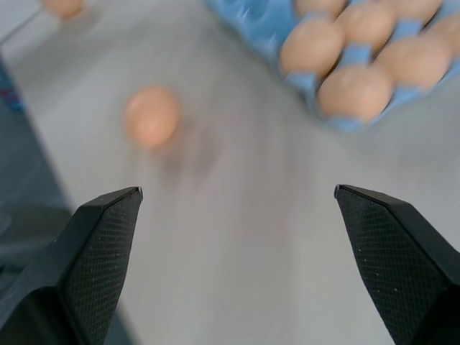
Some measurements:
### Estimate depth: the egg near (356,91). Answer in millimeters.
175 mm

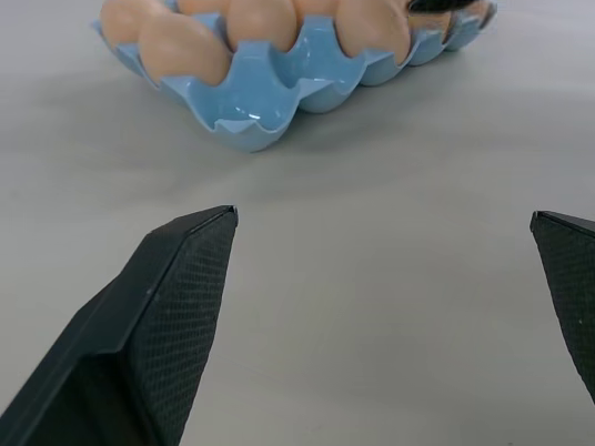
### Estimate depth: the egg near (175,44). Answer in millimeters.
201 mm

